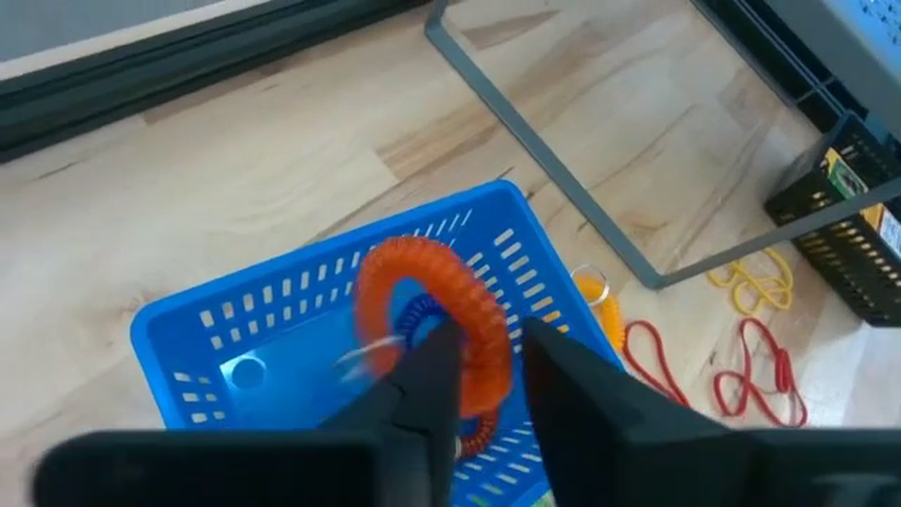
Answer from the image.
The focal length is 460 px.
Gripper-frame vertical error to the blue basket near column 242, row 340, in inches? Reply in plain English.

The up/down offset of the blue basket near column 242, row 340 from the tool axis, in the gripper frame, is 1.5 in down.

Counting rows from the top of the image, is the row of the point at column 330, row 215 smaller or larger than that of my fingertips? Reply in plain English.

The row number is smaller for the point at column 330, row 215.

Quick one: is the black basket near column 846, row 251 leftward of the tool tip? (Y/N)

N.

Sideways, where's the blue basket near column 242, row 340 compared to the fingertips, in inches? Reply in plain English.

Taken left-right from the claw, the blue basket near column 242, row 340 is located 3.8 in left.

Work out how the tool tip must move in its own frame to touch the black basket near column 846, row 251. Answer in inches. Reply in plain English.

Measured from the fingertips in the gripper's own frame, the black basket near column 846, row 251 lies 11.1 in right, 2.2 in down and 8.8 in forward.

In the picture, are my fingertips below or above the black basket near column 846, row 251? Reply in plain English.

The fingertips appear below the black basket near column 846, row 251 in the picture.

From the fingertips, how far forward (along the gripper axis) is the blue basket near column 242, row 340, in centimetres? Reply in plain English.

Only counting the approach direction, the blue basket near column 242, row 340 is forward of the fingertip plane by 6.4 cm.

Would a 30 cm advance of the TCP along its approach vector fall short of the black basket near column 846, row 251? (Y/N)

N.

